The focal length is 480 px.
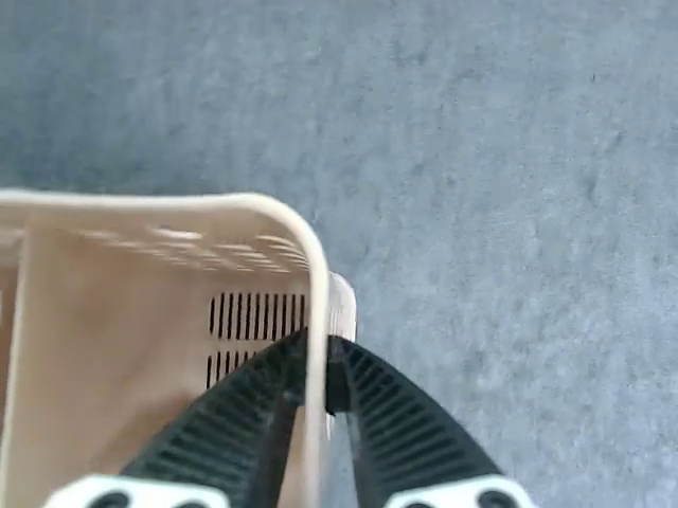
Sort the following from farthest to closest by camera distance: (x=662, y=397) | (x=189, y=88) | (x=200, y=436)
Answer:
(x=189, y=88) → (x=662, y=397) → (x=200, y=436)

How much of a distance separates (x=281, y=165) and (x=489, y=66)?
5.11 inches

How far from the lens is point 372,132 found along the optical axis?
0.869 feet

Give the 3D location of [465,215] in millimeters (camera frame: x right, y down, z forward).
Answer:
(61, -21, 258)

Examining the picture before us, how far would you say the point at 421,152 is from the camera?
10.35 inches

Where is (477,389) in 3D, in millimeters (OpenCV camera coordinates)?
(64, 69, 245)

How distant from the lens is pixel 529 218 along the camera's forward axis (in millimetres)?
257

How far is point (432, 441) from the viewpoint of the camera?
3.53 inches

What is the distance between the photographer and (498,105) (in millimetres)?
266

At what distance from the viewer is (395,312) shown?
251mm

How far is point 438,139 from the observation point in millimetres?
264

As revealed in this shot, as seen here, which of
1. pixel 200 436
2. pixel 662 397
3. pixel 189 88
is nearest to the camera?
pixel 200 436

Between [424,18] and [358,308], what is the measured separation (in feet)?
0.56

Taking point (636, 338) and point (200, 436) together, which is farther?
point (636, 338)

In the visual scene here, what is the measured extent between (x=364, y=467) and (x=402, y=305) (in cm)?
16.8

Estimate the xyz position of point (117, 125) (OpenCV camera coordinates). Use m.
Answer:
(-0.131, -0.072, 0.268)

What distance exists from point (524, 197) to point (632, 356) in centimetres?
9.8

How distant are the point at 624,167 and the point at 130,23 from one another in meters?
0.29

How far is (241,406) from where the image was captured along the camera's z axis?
0.320ft

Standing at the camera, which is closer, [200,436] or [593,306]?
[200,436]

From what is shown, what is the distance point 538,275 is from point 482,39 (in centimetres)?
13.6

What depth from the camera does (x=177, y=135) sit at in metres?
0.27

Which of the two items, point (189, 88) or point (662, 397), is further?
point (189, 88)
